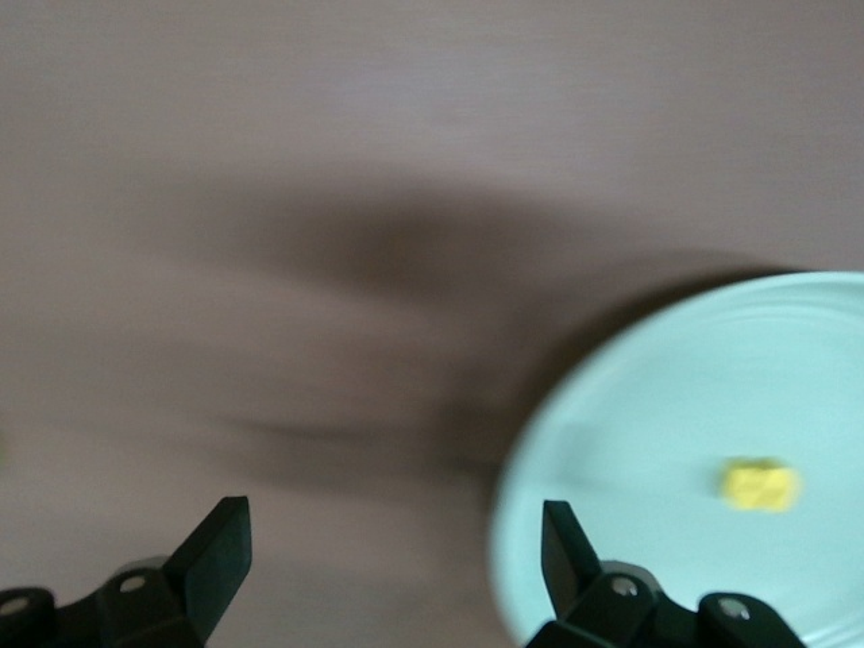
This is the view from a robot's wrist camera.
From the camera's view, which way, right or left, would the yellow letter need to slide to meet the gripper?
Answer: left
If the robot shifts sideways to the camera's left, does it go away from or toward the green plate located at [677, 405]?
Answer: away from
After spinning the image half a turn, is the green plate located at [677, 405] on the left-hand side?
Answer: yes
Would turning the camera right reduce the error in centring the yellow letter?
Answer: yes
